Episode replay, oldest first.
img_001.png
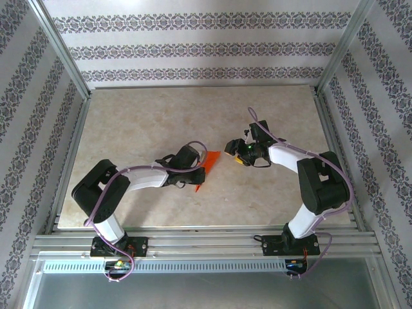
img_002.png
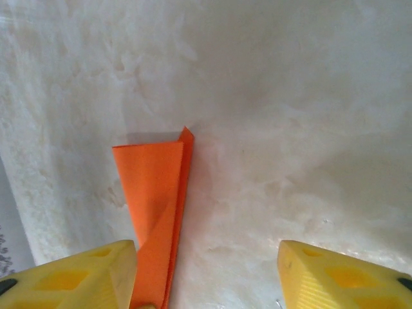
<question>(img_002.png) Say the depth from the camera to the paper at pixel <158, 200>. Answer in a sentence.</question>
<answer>The paper at pixel <158, 200> lies at roughly 174 millimetres from the camera.</answer>
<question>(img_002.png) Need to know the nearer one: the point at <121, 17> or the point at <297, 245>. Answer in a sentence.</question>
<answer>For the point at <121, 17> versus the point at <297, 245>, closer to the camera is the point at <297, 245>.</answer>
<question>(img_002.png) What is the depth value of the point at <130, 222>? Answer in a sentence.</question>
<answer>The distance from the camera to the point at <130, 222> is 229 millimetres.</answer>
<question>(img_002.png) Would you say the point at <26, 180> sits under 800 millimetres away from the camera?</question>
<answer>Yes.</answer>
